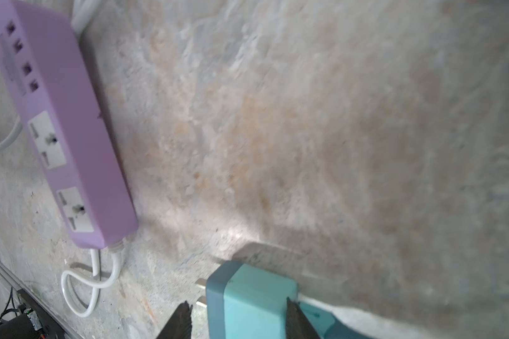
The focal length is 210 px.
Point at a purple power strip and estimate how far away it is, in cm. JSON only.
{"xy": [31, 39], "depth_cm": 13.0}
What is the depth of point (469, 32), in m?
0.066
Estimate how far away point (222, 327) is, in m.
0.117
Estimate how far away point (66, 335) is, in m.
0.373
